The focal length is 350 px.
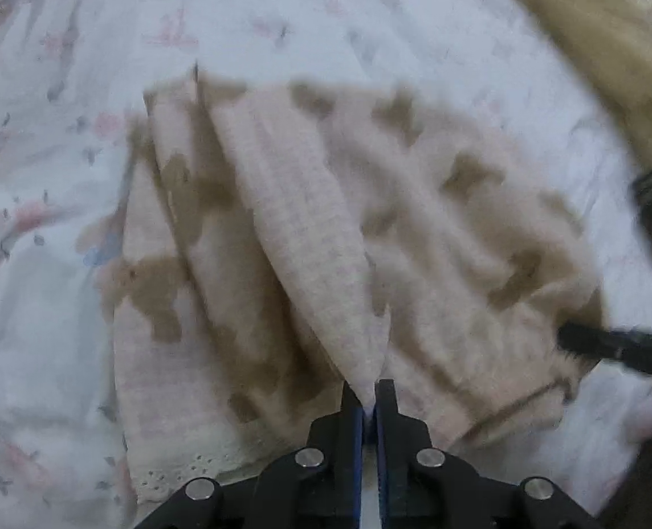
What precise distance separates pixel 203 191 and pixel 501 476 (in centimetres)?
25.4

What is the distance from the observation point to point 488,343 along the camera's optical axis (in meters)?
0.160

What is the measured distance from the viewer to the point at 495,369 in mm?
154

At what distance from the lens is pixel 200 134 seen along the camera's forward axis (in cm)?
17.5

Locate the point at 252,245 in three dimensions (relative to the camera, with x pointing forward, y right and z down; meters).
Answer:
(0.163, -0.034, -0.009)

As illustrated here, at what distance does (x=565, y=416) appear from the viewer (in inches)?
8.76

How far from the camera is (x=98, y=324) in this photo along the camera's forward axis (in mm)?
140

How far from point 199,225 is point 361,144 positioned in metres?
0.105

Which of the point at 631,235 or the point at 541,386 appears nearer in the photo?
the point at 541,386

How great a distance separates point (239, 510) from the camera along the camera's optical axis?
0.198 feet

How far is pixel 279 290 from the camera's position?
15.7cm

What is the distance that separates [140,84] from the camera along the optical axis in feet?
0.618

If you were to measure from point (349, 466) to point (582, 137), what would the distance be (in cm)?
50.5

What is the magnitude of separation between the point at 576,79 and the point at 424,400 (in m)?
0.680

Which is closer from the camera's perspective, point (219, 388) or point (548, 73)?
point (219, 388)

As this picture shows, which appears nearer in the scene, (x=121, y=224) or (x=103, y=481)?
(x=103, y=481)

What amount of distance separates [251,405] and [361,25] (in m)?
0.327

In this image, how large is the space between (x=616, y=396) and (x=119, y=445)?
426 millimetres

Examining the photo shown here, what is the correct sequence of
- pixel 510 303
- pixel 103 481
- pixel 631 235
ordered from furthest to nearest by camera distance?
pixel 631 235 → pixel 510 303 → pixel 103 481

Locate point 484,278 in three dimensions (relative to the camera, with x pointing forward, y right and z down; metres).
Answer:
(0.175, 0.085, 0.006)

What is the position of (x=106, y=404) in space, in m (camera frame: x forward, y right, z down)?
(0.133, -0.106, 0.062)

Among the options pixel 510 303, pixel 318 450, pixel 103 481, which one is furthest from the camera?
pixel 510 303

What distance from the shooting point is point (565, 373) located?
0.146m
